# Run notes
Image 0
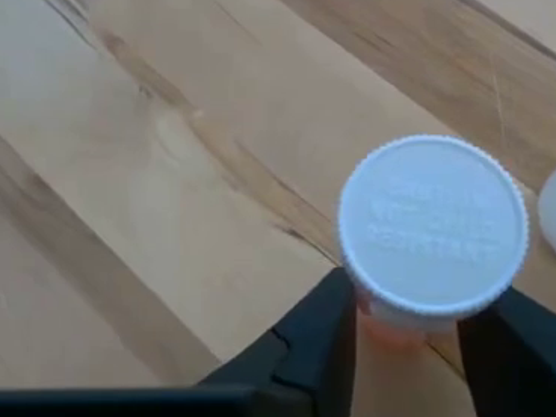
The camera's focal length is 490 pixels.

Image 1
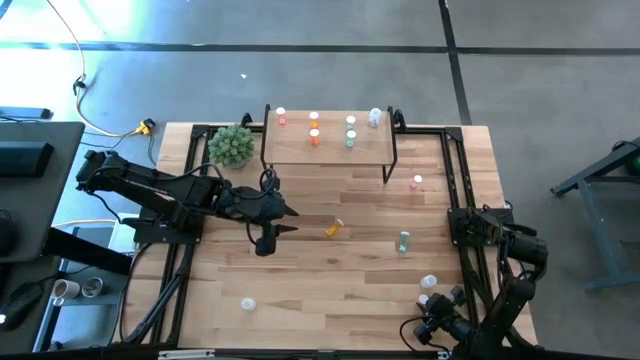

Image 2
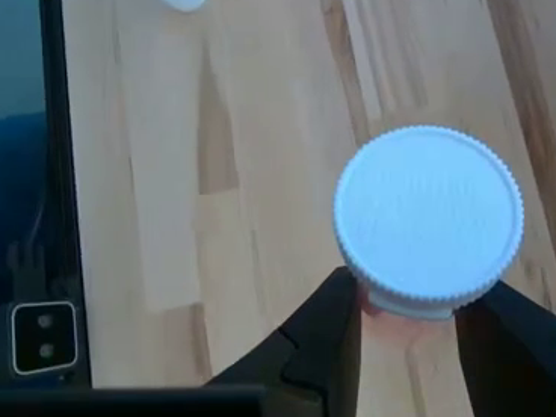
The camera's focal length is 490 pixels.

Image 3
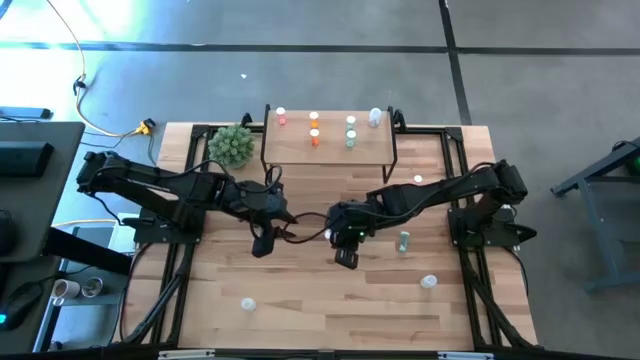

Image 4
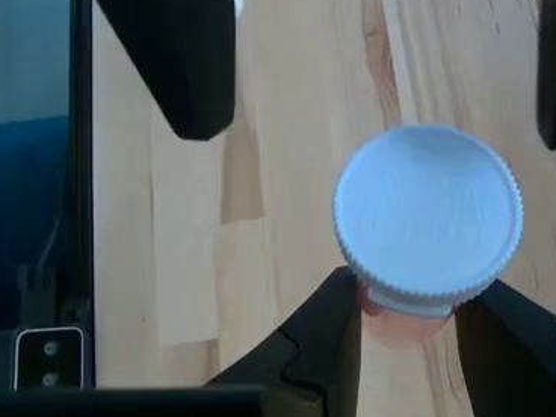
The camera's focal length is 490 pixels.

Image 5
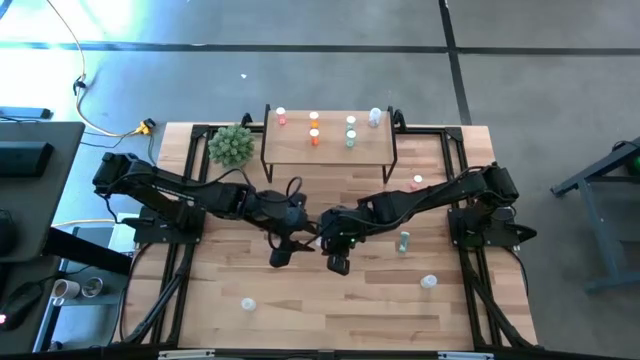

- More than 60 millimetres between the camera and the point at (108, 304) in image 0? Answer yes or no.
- Yes.
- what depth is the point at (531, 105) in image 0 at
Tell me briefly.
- About 137 millimetres from the camera.
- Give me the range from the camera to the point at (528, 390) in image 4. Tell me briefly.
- 62 millimetres from the camera.
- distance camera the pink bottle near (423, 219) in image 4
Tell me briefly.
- Its depth is about 66 millimetres.
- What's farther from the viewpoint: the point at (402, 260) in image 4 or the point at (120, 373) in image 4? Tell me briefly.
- I think the point at (120, 373) in image 4.
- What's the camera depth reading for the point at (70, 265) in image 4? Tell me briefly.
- I'd say 366 millimetres.
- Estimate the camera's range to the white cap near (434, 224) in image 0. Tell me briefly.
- Its depth is about 65 millimetres.
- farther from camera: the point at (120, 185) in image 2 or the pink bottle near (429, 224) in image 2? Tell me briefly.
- It's the point at (120, 185) in image 2.
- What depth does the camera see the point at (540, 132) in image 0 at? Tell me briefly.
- 134 millimetres or so.
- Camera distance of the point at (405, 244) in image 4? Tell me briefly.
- The point at (405, 244) in image 4 sits about 65 millimetres away.
